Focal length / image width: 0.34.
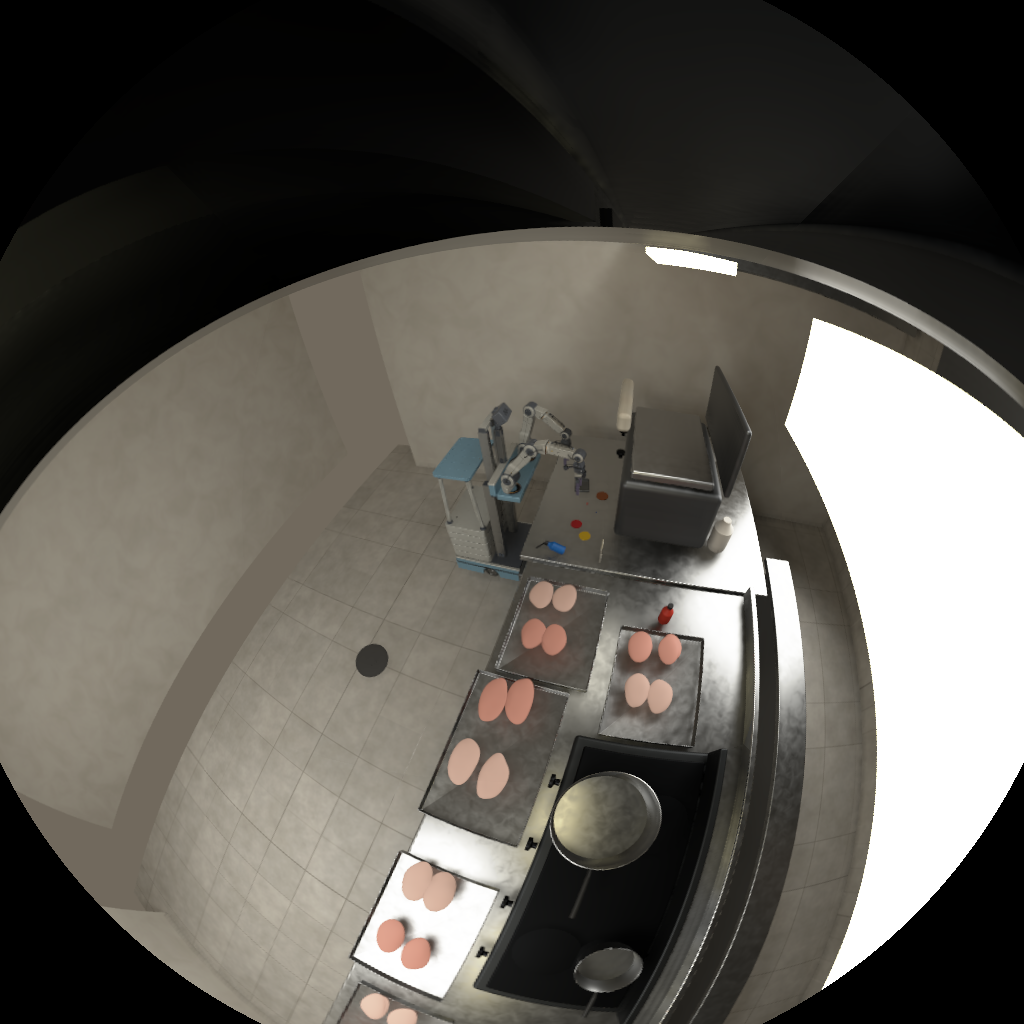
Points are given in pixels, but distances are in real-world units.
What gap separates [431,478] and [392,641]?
2.215 m

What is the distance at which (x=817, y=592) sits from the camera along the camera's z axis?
95.16 inches

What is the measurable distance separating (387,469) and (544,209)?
479.3 cm

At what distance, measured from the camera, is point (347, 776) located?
1.848 m

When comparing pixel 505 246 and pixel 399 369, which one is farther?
pixel 399 369

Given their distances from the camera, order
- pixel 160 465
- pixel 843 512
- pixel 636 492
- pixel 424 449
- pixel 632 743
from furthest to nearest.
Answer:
pixel 424 449 > pixel 160 465 > pixel 636 492 > pixel 632 743 > pixel 843 512

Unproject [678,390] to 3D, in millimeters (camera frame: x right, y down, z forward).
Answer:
(1491, -1088, 2699)

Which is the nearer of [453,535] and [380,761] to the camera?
[380,761]

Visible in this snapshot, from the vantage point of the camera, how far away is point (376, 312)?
3.036 metres

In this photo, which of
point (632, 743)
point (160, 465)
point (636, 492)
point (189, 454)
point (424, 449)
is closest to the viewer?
point (632, 743)

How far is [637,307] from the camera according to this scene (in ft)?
7.622

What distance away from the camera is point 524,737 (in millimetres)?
1374

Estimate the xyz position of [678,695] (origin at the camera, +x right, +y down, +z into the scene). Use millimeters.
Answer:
(830, 915, 1405)

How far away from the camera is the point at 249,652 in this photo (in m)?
2.627

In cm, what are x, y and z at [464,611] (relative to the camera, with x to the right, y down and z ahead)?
(-41.3, 86.5, 288.4)

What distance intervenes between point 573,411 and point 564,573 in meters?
1.833

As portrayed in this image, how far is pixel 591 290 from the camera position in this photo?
2.351 metres

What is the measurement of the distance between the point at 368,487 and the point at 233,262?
4.704m

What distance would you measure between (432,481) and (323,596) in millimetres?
1940

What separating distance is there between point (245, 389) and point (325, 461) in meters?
1.751

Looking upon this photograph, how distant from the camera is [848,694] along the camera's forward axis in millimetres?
1639

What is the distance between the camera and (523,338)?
285.6cm

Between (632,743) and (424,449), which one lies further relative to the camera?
(424,449)
